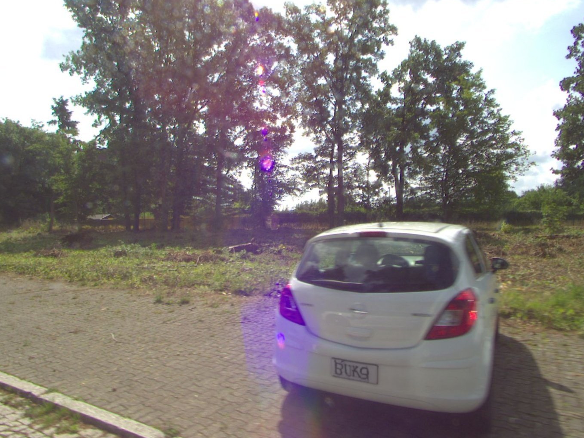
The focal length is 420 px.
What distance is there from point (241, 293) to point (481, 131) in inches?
1655

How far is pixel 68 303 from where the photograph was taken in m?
7.80

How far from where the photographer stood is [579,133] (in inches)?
1737

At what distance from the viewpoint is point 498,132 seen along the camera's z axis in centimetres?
4091

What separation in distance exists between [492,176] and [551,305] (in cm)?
4939

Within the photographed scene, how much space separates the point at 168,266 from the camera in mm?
12774

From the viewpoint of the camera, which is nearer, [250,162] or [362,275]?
[362,275]

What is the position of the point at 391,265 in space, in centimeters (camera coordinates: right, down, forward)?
(126, 58, 546)

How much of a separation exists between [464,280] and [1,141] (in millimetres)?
71905

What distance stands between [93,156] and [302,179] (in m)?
26.8

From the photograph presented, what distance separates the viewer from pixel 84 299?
824 cm

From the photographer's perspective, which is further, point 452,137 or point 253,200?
point 253,200

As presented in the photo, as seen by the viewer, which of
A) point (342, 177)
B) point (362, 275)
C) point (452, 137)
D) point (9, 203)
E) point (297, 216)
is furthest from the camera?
point (9, 203)

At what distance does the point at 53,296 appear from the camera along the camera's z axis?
8.60 m

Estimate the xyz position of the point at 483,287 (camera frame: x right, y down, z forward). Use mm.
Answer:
(1440, 500, 3277)

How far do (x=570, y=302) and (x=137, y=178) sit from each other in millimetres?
46269

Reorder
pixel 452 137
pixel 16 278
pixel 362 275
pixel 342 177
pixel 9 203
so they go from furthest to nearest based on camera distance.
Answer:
pixel 9 203 → pixel 342 177 → pixel 452 137 → pixel 16 278 → pixel 362 275

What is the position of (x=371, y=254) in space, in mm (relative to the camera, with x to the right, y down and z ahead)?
(779, 340, 4201)

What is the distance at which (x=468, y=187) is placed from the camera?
40456 mm

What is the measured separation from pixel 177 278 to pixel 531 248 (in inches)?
732

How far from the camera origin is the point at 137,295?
8.57 meters

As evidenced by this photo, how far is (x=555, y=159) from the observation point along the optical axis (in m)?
47.9

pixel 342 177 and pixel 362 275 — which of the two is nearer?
pixel 362 275
